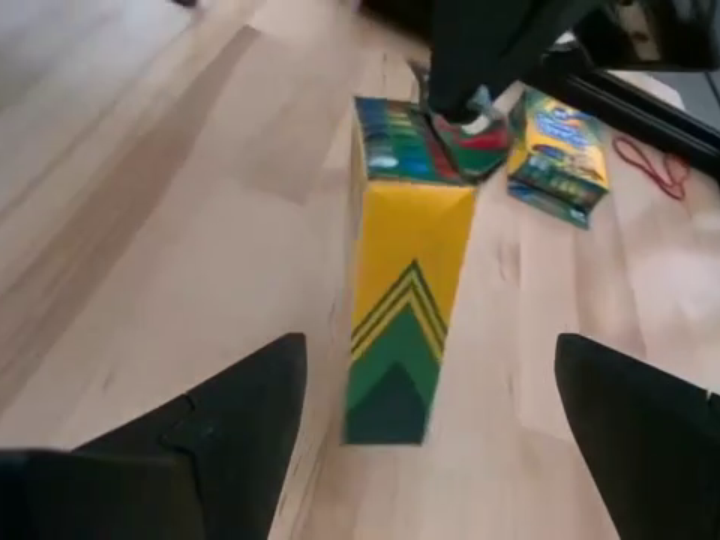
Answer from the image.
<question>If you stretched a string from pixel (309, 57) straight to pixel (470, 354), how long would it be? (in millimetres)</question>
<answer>250 mm</answer>
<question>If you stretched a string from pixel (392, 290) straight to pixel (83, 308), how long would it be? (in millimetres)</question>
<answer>145 mm</answer>
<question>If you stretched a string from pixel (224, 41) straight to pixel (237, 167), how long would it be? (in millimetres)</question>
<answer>122 mm</answer>
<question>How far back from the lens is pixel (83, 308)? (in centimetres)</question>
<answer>20.3 cm</answer>
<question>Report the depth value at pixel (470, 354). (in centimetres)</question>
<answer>25.1 cm</answer>
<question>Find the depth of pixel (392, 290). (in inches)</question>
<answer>4.8 in</answer>
